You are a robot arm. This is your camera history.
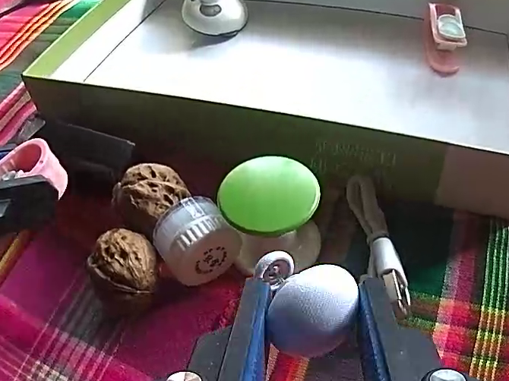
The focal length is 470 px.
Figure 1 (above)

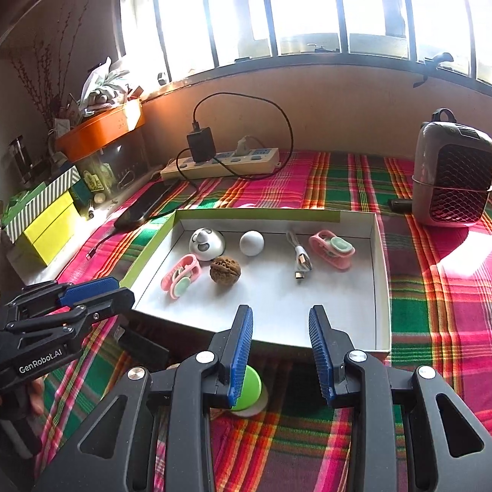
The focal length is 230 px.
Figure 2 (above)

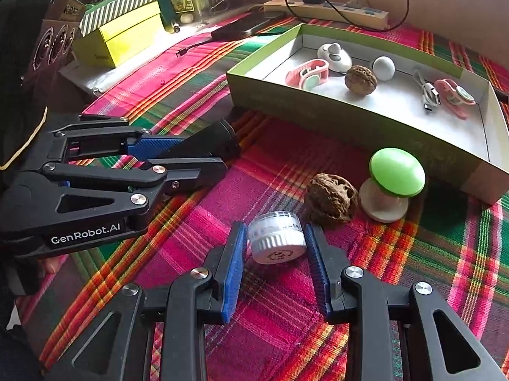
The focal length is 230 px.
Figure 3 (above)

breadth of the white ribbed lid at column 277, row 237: 1.0 inches
